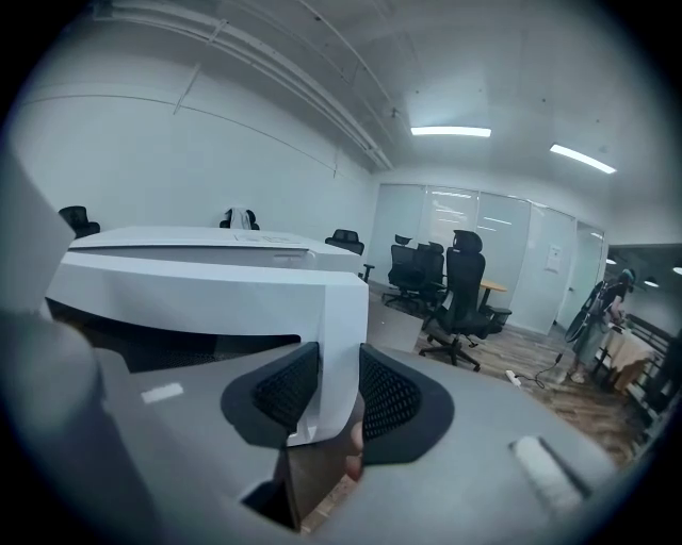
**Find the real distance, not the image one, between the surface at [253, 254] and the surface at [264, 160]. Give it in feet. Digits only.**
7.3

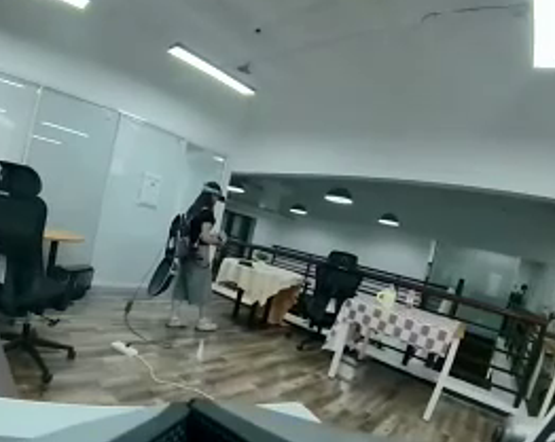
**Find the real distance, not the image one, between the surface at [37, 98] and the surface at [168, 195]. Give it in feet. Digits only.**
7.4

